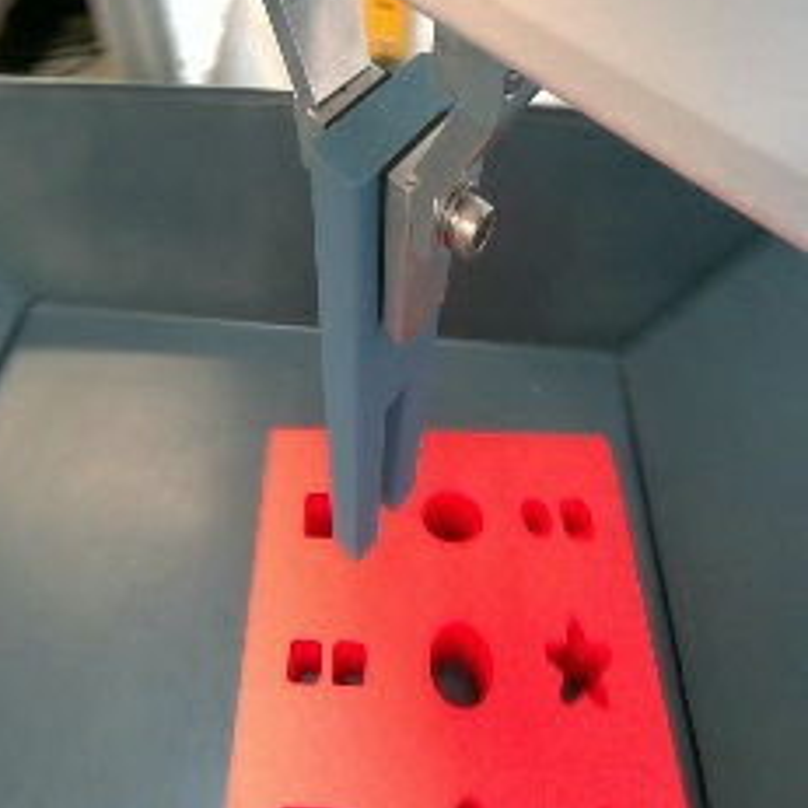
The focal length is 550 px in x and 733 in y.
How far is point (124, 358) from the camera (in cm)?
47.3
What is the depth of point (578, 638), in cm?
31.1
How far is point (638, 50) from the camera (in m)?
0.065
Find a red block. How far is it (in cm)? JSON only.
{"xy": [487, 666], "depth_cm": 30.8}
